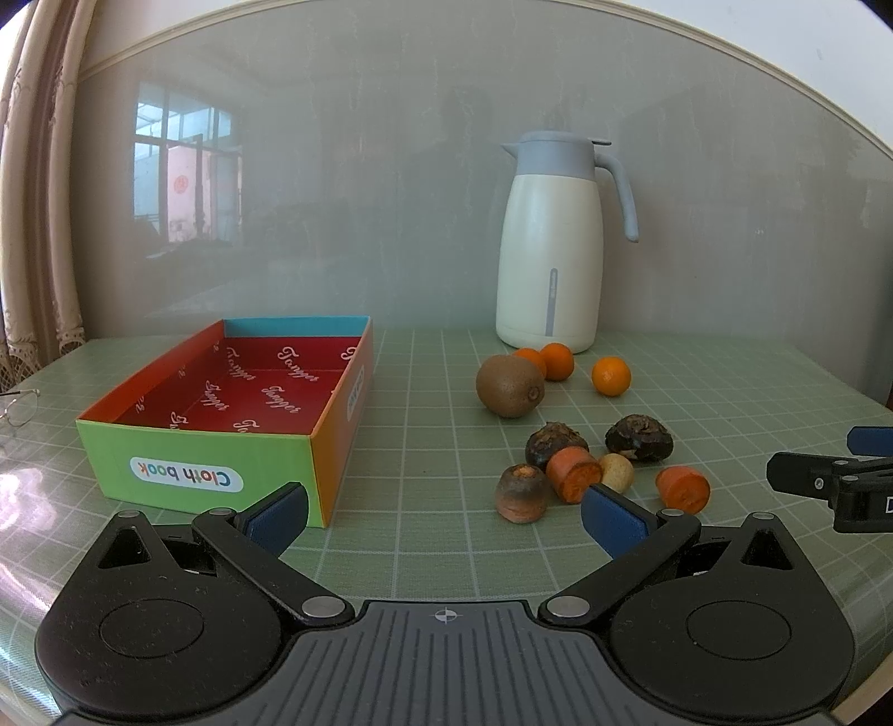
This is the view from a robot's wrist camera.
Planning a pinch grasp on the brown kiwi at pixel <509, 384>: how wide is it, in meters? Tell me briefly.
Roughly 0.056 m.

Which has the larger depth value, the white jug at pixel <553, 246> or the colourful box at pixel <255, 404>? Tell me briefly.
The white jug is the more distant one.

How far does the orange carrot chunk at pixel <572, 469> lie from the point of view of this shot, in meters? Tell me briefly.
0.230 m.

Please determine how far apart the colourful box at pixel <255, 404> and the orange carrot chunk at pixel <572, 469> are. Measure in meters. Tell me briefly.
That's roughly 0.271 m.

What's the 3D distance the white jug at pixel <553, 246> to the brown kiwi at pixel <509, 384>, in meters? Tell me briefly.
approx 0.211 m

